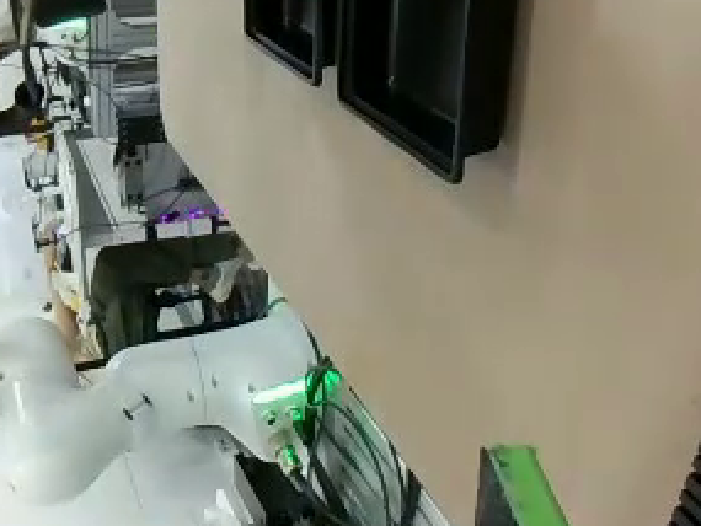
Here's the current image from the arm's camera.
> Would you say the spot at pixel (495, 347) is behind the spot at pixel (190, 350), depth-wise, from the camera's view?
(1) No
(2) Yes
(1)
> What's the spatial distance between the spot at pixel (247, 313) and the spot at pixel (148, 254)?
(1) 21 inches
(2) 42 inches
(3) 15 inches
(4) 30 inches
(1)
> Give me the depth of the spot at pixel (581, 261).
(1) 27 inches
(2) 48 inches
(3) 15 inches
(3)
> The spot at pixel (473, 111) vs the spot at pixel (148, 254): is the first one farther from the camera?
(1) No
(2) Yes
(1)
